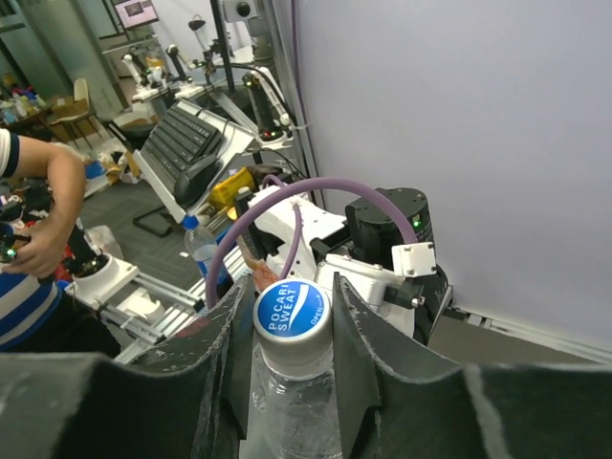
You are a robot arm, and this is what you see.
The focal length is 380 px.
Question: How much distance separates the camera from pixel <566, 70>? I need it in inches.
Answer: 18.2 in

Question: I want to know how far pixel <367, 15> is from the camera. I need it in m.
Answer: 0.565 m

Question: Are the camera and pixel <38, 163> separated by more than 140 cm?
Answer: no

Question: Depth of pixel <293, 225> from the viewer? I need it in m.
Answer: 0.443 m

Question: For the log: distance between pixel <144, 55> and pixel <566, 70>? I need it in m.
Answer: 3.546 m

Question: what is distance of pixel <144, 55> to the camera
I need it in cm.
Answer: 324.9 cm

